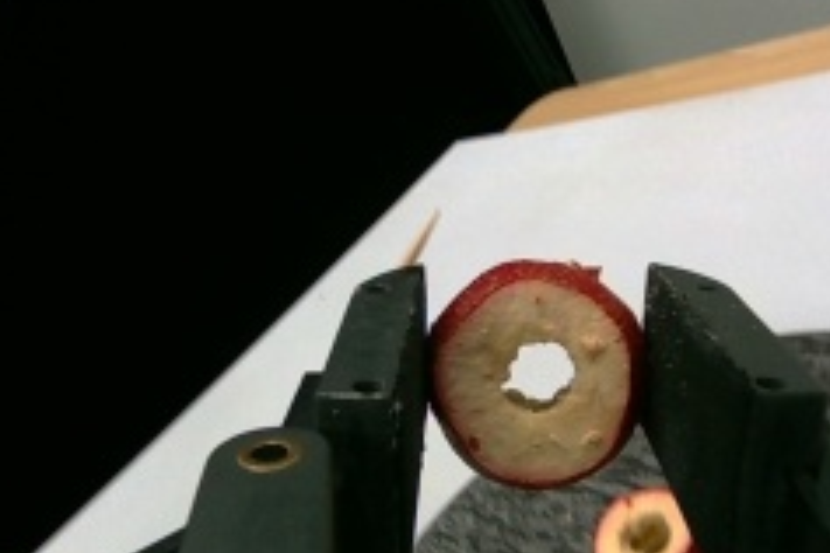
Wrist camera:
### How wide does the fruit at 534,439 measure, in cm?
2.3cm.

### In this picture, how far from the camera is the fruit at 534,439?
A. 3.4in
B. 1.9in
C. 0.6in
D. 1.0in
A.

